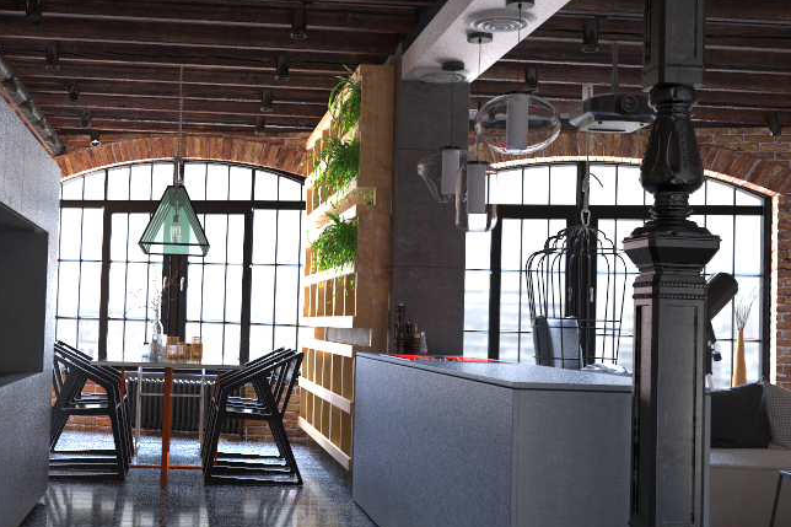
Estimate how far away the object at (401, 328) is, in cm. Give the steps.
Edge pixels: (402, 304), (401, 355)
Physical size ~ 28.4 cm
Apparent size = sqrt((402 - 401)**2 + (355 - 304)**2) = 51 px
Focal length ~ 1090 px
Depth = focal length * physical size / apparent size = 1090 * 28.4 / 51 = 607.0 cm
